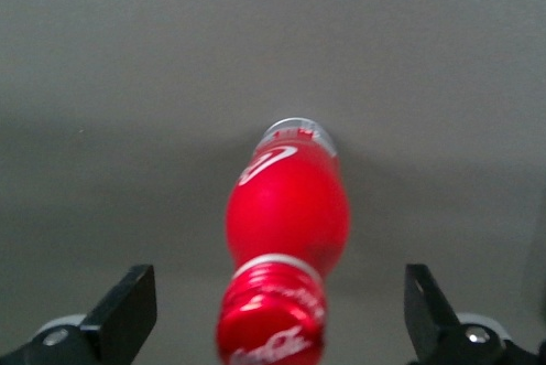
Input: Give the horizontal offset in the image from the fingertips to the upright bottle near (x=286, y=213). (in meters) Number only. Use signs: + is left.
Output: -0.004
Input: Need the vertical delta between the gripper's pointing axis and the upright bottle near (x=286, y=213) in gripper coordinates. (in meters) Number only. Count up as positive.
Output: 0.022
Input: Does the cap near (x=271, y=335) lie closer than 0.02 meters to the tips of the claw?
Output: no
